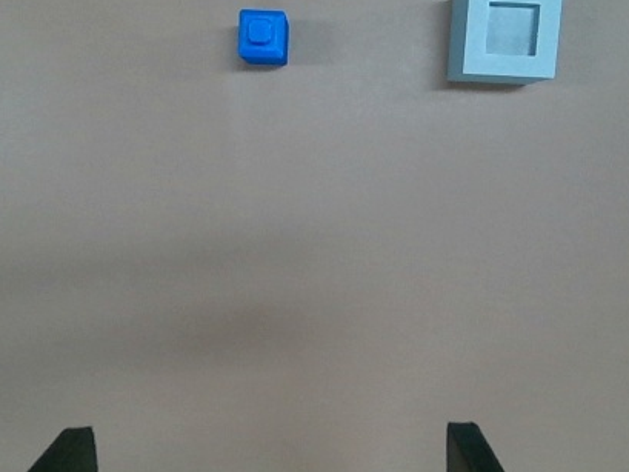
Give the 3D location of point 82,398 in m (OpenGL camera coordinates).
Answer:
(-0.282, -0.198, -0.724)

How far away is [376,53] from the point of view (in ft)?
2.145

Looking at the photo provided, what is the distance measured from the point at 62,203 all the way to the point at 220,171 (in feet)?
0.622

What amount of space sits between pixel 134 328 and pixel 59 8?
37.6 centimetres

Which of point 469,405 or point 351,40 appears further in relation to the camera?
point 469,405

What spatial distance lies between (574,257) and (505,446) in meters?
0.245

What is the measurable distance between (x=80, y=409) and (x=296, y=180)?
38.4 cm

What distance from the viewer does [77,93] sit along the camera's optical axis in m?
0.666

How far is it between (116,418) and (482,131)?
55.3 cm

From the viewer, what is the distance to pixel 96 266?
697mm

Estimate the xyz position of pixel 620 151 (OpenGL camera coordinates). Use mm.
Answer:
(347, 96, -666)

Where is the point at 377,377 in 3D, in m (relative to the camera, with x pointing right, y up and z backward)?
(0.075, -0.169, -0.713)

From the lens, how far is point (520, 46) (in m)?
0.581

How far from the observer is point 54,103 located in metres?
0.668

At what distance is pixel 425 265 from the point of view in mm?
691

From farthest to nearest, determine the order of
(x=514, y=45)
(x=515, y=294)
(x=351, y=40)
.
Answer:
(x=515, y=294), (x=351, y=40), (x=514, y=45)

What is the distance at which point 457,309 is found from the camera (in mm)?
699

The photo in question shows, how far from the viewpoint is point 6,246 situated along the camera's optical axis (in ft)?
2.282

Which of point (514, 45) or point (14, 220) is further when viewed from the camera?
point (14, 220)

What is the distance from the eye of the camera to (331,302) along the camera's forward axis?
699mm

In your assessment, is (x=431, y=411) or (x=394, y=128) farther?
(x=431, y=411)

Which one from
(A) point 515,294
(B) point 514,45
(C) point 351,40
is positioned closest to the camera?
(B) point 514,45

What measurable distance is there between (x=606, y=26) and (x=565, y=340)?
36.1 cm
